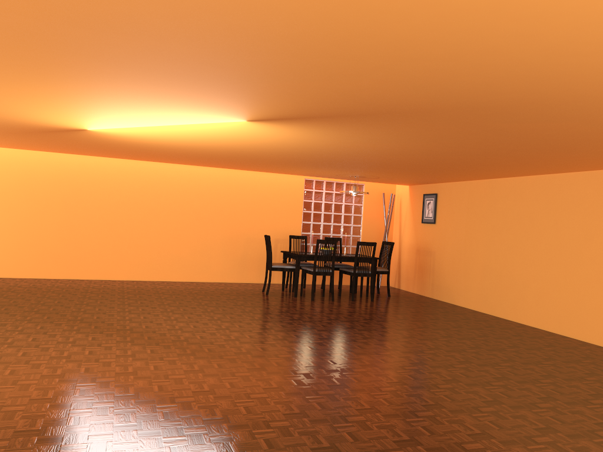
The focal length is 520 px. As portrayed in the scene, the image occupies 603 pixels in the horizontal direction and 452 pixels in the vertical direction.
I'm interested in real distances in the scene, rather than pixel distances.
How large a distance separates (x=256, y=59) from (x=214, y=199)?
5.81 m

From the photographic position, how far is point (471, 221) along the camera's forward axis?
6995mm

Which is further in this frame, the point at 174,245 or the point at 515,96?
the point at 174,245

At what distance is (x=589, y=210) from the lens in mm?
5257

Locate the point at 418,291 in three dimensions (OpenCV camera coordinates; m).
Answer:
(1.83, 1.01, 8.12)

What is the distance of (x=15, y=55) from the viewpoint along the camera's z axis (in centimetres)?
245

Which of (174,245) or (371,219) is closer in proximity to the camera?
(174,245)

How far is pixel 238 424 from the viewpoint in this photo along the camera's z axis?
258 centimetres

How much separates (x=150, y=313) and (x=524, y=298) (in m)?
4.16

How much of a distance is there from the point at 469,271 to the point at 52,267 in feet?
18.8

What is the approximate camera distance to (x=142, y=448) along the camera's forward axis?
88.7 inches

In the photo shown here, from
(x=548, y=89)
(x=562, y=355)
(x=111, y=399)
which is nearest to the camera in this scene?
(x=548, y=89)

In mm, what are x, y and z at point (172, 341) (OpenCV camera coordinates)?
(-1033, 920, 4175)

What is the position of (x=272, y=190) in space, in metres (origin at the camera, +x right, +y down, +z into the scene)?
(-0.46, -0.56, 8.26)

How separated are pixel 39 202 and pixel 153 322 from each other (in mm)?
3478

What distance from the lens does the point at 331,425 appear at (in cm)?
265

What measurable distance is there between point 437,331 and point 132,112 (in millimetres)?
3535

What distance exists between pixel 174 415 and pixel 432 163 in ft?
12.5

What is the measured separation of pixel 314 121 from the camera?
3598 mm

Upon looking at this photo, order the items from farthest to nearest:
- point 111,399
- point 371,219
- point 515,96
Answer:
point 371,219 > point 111,399 > point 515,96

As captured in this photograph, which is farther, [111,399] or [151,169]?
[151,169]

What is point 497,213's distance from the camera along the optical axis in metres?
6.53

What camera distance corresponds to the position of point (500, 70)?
2.21 meters
